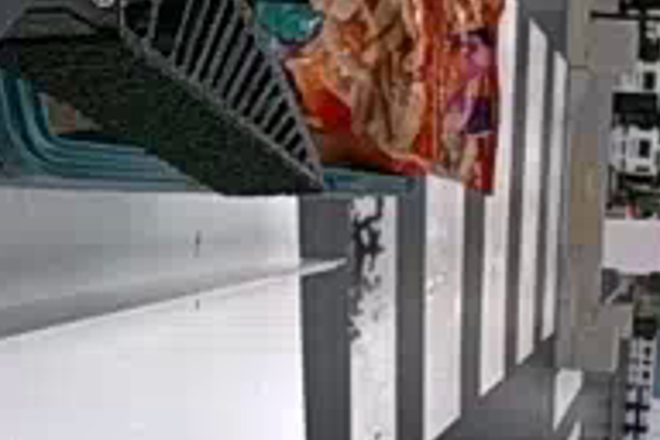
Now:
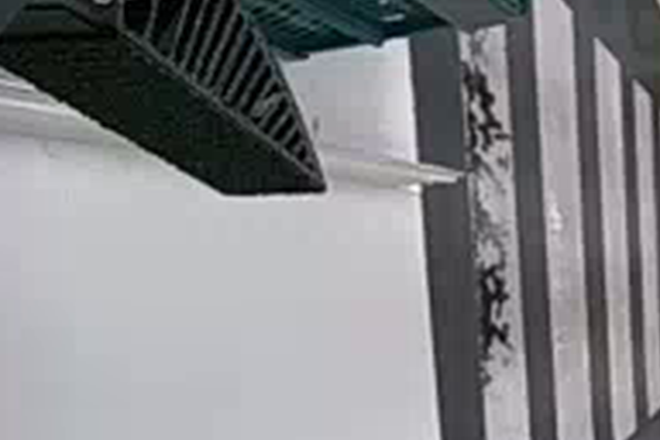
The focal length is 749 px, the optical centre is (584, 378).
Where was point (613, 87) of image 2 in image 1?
[509, 26]
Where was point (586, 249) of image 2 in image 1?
[467, 197]
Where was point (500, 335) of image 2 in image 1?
[370, 287]
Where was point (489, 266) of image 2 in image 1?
[365, 218]
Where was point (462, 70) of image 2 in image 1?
hidden
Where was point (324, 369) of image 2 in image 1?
out of view
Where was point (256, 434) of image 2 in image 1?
out of view
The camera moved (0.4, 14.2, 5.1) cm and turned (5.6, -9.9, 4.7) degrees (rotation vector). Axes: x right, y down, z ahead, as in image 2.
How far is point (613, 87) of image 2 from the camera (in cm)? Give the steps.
Match in image 1: (509, 26)
Lens distortion: small
Corrected for the turn = (509, 26) rotated by (-5.6, 9.9, -4.7) degrees = (615, 115)
Disparity in y = 115 - 87 = 28 px
Pixels from centre = 115 - 378 = -263 px
Depth = (focal length * move down - pixels from centre * move ahead) / disparity = (749 * 14.2 - (-263) * 5.1) / 28 = (10635.8 - (-1341.3)) / 28 = 11977.1 / 28 = 427.8 cm
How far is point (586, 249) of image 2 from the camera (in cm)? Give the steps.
Match in image 1: (467, 197)
Lens distortion: small
Corrected for the turn = (467, 197) rotated by (-5.6, 9.9, -4.7) degrees = (587, 279)
Disparity in y = 279 - 249 = 30 px
Pixels from centre = 279 - 378 = -99 px
Depth = (focal length * move down - pixels from centre * move ahead) / disparity = (749 * 14.2 - (-99) * 5.1) / 30 = (10635.8 - (-504.9)) / 30 = 11140.7 / 30 = 371.4 cm
